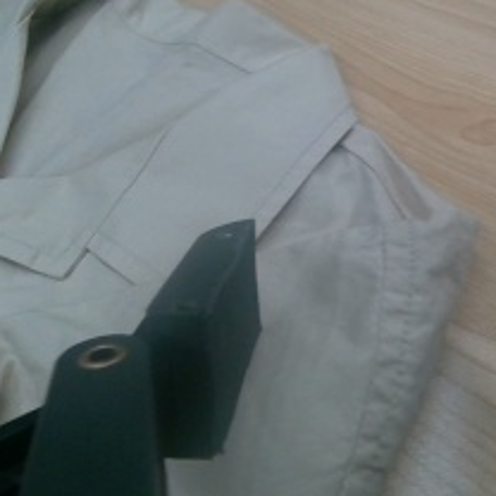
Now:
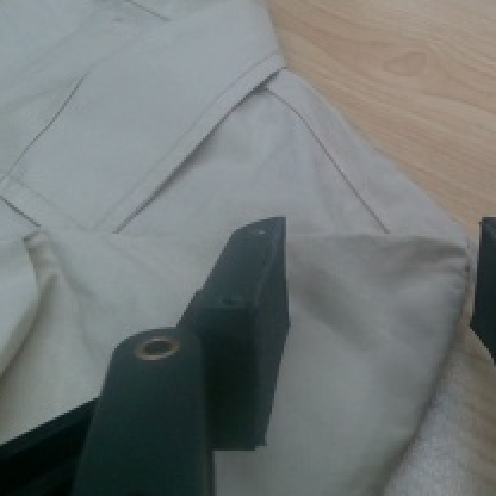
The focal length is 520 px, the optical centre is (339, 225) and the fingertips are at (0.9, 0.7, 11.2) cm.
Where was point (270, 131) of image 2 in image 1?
[349, 191]
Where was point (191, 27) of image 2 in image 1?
[270, 82]
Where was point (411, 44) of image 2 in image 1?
[486, 110]
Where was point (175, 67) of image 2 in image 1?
[255, 125]
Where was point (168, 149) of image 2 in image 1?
[254, 209]
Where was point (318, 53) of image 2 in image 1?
[393, 117]
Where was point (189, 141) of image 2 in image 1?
[275, 202]
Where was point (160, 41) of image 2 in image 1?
[241, 97]
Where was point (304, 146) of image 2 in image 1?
[380, 205]
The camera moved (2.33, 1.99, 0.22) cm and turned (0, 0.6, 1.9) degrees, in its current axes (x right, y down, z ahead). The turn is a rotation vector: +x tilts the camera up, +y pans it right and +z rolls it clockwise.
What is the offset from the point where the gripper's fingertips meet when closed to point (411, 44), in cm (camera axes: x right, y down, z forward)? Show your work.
Same point in image 1: (486, 110)
Lens distortion: small
Corrected for the turn = (486, 110) rotated by (0, -0.6, -1.9) degrees = (476, 106)
Shift in x = 476 - 411 = 65 px
Pixels from centre = 476 - 339 = 137 px
Depth = (focal length * move right - pixels from centre * move ahead) / shift = (520 * 2.33 - 137 * 0.22) / 65 = (1211.6 - 30.14) / 65 = 1181.46 / 65 = 18.2 cm
Right of the camera = (x - centre x) * depth / focal length = (411 - 339) * 18.2 / 520 = 2.5 cm
Down from the camera = (y - centre y) * depth / focal length = (44 - 225) * 18.2 / 520 = -6.3 cm
Offset = (right, down, depth) - fingertips = (2.5, -6.3, 18.2) - (0.9, 0.7, 11.2) = (1.6, -7.0, 7.0) cm
Between the fingers? no
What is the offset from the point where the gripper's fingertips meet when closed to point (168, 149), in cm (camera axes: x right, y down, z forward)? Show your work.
Same point in image 1: (254, 209)
Lens distortion: small
Corrected for the turn = (254, 209) rotated by (0, -0.6, -1.9) degrees = (248, 212)
Shift in x = 248 - 168 = 80 px
Pixels from centre = 248 - 339 = -91 px
Depth = (focal length * move right - pixels from centre * move ahead) / shift = (520 * 2.33 - (-91) * 0.22) / 80 = (1211.6 - (-20.02)) / 80 = 1231.62 / 80 = 15.4 cm
Right of the camera = (x - centre x) * depth / focal length = (168 - 339) * 15.4 / 520 = -5.1 cm
Down from the camera = (y - centre y) * depth / focal length = (149 - 225) * 15.4 / 520 = -2.3 cm
Offset = (right, down, depth) - fingertips = (-5.1, -2.3, 15.4) - (0.9, 0.7, 11.2) = (-6.0, -3.0, 4.2) cm
Between the fingers? no
